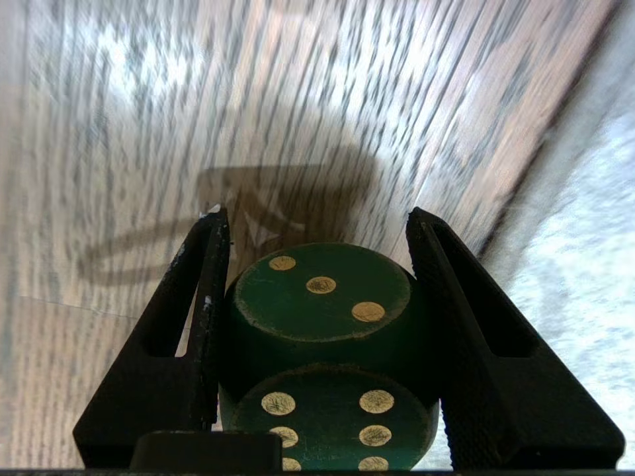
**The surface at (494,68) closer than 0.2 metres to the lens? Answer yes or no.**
Yes

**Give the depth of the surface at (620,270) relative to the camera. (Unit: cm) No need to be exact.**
Roughly 18 centimetres from the viewpoint.

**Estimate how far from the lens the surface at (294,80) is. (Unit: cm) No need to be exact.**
The camera is 14 centimetres from the surface at (294,80).

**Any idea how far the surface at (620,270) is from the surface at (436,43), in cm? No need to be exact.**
11 centimetres

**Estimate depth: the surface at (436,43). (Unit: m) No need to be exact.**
Roughly 0.14 metres.

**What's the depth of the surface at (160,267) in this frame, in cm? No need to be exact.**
The depth is 16 centimetres.

